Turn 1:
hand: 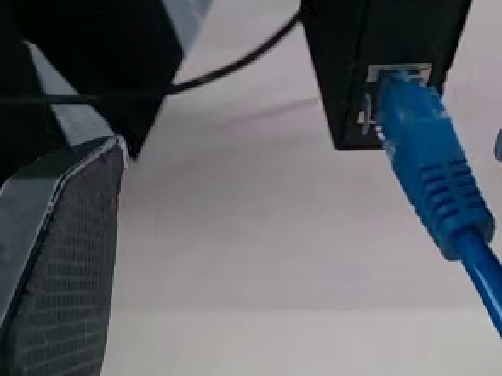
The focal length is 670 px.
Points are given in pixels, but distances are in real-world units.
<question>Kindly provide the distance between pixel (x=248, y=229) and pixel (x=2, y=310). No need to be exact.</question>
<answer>~0.22 meters</answer>
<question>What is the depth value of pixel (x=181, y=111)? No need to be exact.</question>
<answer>Roughly 0.36 meters.</answer>
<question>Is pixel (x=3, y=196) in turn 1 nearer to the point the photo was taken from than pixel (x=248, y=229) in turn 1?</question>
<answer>Yes</answer>
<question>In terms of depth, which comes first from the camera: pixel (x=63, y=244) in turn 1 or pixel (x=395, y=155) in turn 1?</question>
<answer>Pixel (x=63, y=244) in turn 1 sits closer.</answer>
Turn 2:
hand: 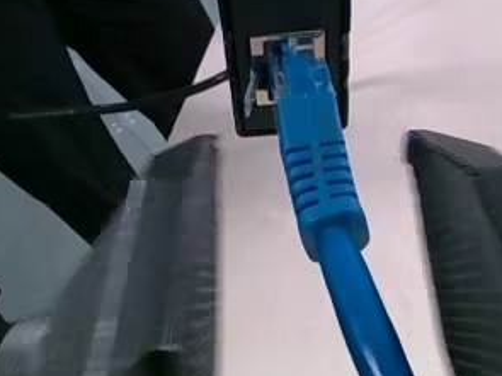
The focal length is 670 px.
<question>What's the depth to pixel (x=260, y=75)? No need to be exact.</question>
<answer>Estimated at 0.12 meters.</answer>
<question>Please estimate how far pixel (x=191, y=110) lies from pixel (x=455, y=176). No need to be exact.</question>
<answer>That's roughly 0.26 meters.</answer>
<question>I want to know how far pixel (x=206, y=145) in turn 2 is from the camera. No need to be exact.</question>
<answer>Somewhere near 0.11 meters.</answer>
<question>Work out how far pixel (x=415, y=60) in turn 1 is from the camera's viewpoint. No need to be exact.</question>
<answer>Pixel (x=415, y=60) in turn 1 sits about 0.12 meters away.</answer>
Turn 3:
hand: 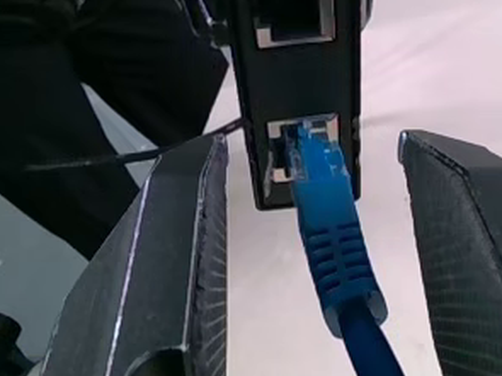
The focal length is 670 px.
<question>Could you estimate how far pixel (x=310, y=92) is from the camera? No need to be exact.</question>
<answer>0.11 meters or so.</answer>
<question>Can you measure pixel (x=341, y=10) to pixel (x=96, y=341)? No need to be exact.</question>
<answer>Around 0.07 meters, point to point.</answer>
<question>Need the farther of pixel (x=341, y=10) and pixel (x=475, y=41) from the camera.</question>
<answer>Looks like pixel (x=475, y=41).</answer>
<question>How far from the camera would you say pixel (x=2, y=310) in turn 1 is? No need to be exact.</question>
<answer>It's roughly 0.06 meters from the lens.</answer>
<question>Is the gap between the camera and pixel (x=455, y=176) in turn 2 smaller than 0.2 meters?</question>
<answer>Yes</answer>
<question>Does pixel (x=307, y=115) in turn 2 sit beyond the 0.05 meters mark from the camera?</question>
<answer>Yes</answer>
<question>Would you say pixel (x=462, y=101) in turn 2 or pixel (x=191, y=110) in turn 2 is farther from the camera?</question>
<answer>Pixel (x=191, y=110) in turn 2 lies farther out.</answer>
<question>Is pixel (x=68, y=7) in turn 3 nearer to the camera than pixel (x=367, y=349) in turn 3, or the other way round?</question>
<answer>Pixel (x=367, y=349) in turn 3 is closest.</answer>
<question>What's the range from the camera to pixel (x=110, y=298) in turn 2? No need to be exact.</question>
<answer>About 0.07 meters from the camera.</answer>
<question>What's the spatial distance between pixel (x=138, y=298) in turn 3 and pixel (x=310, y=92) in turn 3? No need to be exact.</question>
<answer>Roughly 0.06 meters in a straight line.</answer>
